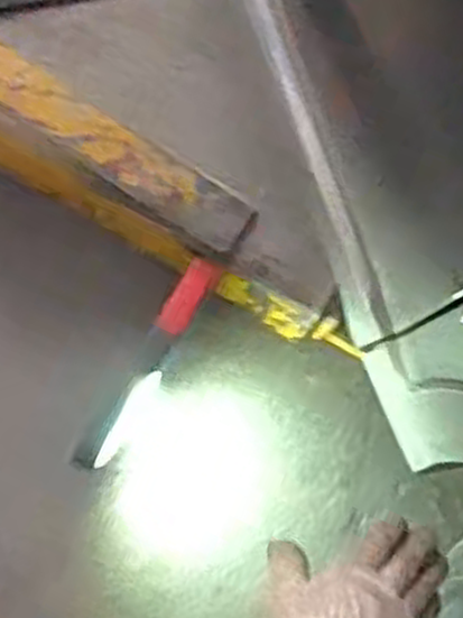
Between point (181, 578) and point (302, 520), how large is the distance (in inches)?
6.57

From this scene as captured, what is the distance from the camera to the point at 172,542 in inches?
42.31

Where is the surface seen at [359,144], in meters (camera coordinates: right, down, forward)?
(0.121, -0.157, 0.826)

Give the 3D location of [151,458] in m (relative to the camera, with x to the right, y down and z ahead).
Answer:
(-0.100, 0.186, 1.089)

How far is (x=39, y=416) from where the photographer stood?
1072mm

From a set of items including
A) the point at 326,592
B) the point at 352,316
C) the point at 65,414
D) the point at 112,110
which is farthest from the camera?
the point at 112,110

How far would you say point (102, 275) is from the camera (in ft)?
3.603

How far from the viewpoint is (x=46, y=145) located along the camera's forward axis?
1.081 metres

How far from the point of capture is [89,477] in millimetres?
1048

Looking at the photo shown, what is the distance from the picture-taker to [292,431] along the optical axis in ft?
3.732

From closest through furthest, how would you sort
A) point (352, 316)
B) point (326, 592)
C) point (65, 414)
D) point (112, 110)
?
point (326, 592) → point (352, 316) → point (65, 414) → point (112, 110)

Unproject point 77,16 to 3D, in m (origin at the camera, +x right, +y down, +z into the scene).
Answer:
(-0.248, -0.473, 1.362)

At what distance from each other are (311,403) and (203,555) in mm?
236

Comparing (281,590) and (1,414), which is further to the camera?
(1,414)

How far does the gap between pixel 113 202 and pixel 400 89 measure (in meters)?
0.412

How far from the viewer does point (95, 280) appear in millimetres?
1099

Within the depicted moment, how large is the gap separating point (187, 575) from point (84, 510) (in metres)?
0.148

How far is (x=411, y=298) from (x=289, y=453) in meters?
0.407

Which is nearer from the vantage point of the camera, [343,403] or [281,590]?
[281,590]

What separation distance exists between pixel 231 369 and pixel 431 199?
1.418 ft

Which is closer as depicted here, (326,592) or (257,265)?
(326,592)

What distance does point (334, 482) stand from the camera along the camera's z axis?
1.123m

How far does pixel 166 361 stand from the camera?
104.7 centimetres
